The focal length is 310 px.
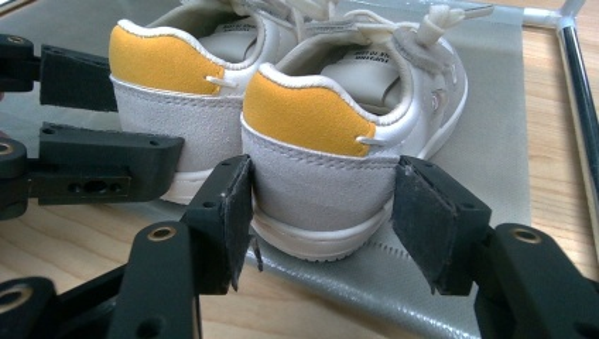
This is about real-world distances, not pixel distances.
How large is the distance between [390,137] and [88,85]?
5.18 inches

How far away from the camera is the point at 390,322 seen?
0.110 meters

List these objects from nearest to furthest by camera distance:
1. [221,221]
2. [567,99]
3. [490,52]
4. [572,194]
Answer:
1. [221,221]
2. [572,194]
3. [567,99]
4. [490,52]

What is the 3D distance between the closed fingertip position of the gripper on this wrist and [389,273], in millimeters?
42

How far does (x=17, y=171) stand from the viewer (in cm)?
7.9

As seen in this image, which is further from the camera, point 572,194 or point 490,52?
point 490,52

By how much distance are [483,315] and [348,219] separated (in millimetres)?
39

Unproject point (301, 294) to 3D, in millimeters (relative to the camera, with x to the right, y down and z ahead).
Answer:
(1, 48, 118)

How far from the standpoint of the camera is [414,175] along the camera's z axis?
8.2 centimetres

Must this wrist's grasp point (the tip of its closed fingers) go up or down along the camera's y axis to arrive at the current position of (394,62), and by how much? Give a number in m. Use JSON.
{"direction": "up", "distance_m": 0.038}

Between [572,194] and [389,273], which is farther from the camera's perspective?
[572,194]

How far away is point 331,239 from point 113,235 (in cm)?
10.1

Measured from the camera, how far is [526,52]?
0.693 feet

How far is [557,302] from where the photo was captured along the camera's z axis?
1.91 inches

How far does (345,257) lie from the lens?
0.399 ft

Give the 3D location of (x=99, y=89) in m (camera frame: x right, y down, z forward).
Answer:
(-0.090, -0.036, 0.137)

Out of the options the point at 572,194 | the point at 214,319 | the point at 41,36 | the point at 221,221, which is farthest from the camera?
the point at 41,36

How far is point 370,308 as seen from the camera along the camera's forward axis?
11.0 centimetres

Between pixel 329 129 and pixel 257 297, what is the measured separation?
7.6 cm

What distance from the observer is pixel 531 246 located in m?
0.061

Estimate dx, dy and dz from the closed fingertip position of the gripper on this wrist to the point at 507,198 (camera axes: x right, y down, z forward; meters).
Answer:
(0.086, 0.007, 0.026)

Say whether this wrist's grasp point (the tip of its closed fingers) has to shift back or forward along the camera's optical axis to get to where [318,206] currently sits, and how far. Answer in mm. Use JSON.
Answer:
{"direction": "back", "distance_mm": 25}

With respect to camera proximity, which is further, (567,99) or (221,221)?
(567,99)

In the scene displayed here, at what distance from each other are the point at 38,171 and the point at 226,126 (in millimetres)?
57

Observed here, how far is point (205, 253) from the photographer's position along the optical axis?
0.223 ft

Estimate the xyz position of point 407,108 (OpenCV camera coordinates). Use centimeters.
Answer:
(3.0, -1.7, 8.4)

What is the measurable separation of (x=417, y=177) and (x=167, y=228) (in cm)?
6.2
